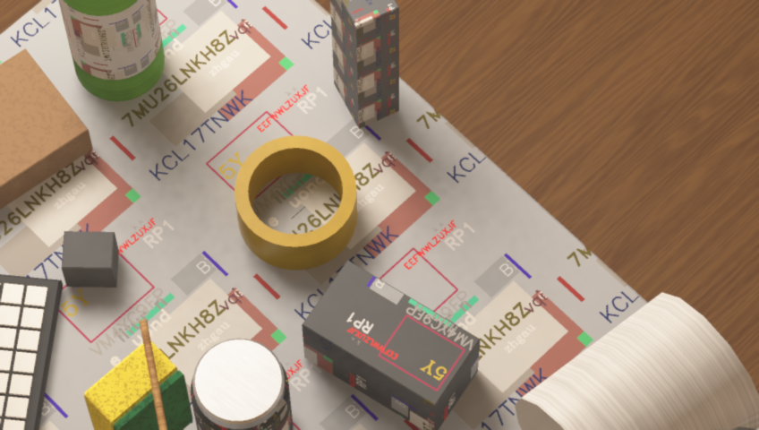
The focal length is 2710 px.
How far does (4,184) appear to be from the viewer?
7.168 feet

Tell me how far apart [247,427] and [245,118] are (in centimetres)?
32.4

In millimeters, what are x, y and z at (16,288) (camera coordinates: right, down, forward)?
(-291, 58, 2170)

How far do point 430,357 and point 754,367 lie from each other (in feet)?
3.76

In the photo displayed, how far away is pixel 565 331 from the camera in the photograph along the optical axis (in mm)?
2170

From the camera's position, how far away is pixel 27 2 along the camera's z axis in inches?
132.30

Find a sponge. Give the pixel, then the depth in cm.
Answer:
(134, 395), 175.4 cm

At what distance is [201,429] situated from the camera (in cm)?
206.9

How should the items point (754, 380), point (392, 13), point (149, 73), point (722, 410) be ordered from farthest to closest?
point (754, 380) → point (149, 73) → point (392, 13) → point (722, 410)

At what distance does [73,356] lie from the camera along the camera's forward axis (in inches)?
85.18

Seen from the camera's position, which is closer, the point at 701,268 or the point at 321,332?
the point at 321,332

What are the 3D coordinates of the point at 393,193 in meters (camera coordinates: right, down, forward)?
(0.011, -0.018, 2.220)

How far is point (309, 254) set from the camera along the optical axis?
7.110 ft

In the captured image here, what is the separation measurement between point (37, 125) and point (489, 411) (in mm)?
435

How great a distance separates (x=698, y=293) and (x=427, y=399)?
3.862ft

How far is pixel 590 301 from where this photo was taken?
7.154 ft

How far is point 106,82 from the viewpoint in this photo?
2.23 meters

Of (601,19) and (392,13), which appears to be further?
(601,19)
